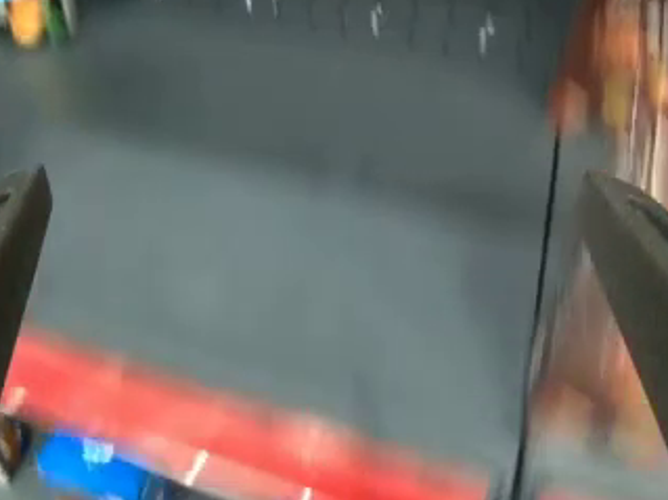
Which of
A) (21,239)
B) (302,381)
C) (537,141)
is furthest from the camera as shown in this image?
(537,141)

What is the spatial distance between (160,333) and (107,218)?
0.284 ft

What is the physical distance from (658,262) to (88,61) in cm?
45.2

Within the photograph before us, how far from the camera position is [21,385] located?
0.34 meters

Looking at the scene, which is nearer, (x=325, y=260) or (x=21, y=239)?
(x=21, y=239)

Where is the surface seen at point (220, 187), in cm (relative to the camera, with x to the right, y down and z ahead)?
(-6.7, -3.7, 40.0)

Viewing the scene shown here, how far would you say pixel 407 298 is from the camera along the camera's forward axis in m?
0.36

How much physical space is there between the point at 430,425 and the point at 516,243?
0.12 meters

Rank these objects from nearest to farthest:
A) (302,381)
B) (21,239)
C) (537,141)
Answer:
(21,239), (302,381), (537,141)

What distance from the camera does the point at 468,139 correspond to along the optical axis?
0.43m

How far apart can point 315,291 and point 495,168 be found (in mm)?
143

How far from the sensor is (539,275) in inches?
14.52

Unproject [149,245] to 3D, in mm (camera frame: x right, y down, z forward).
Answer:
(-101, -2, 369)

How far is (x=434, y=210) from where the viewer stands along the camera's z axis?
0.40m

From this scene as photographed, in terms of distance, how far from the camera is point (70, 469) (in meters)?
0.58

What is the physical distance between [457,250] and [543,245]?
47 millimetres

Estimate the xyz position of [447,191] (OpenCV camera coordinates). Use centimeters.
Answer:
(6.5, -3.5, 40.5)

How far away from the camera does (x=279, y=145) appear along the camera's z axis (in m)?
0.42

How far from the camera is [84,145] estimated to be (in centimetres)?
41.8

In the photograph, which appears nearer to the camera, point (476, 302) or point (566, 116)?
point (476, 302)

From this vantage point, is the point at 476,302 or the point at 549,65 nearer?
the point at 476,302

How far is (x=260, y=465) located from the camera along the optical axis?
31.9cm

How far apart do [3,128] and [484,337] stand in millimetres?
323
